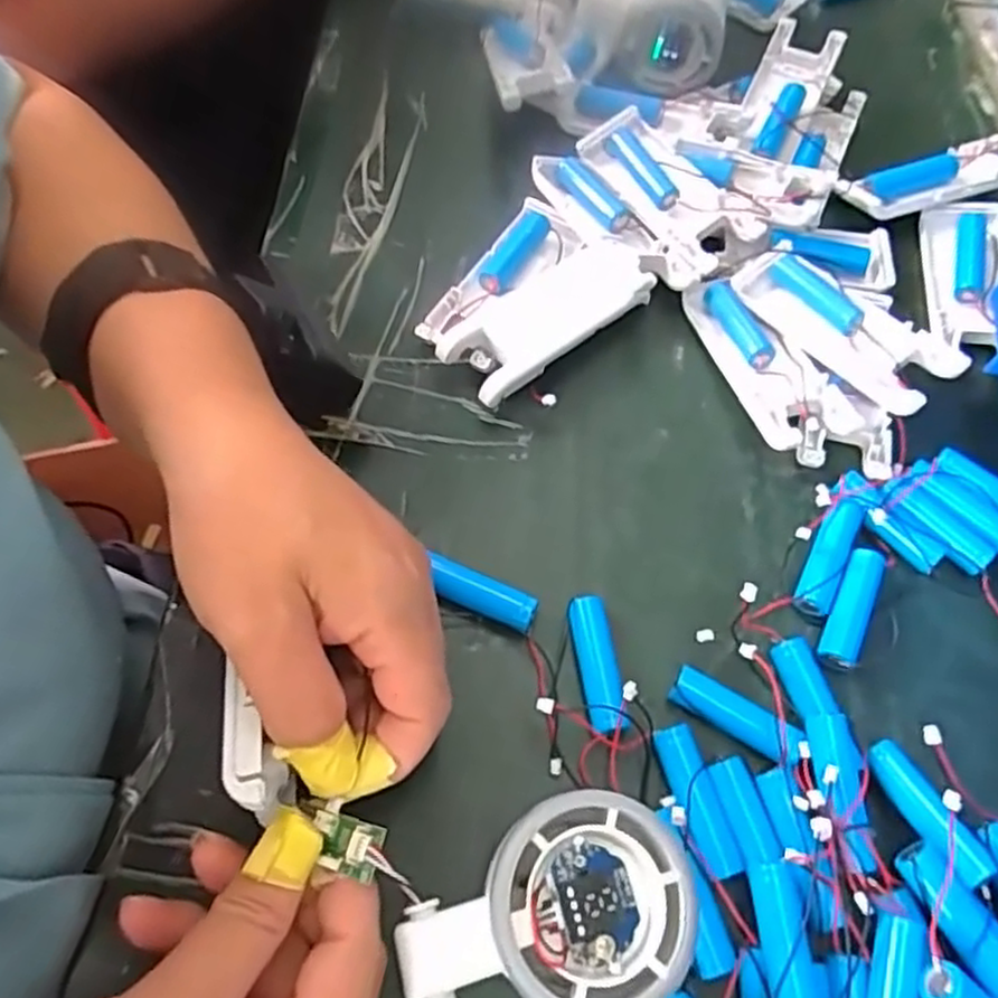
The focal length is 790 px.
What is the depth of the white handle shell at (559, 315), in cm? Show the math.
Edge pixels: (478, 397), (653, 273)
Actual size ~ 10.0 cm
Size in pixels = sqrt((653 - 478)**2 + (397 - 273)**2) = 214 px
Depth = focal length * actual size / size in pixels = 790 * 10.0 / 214 = 36.9 cm
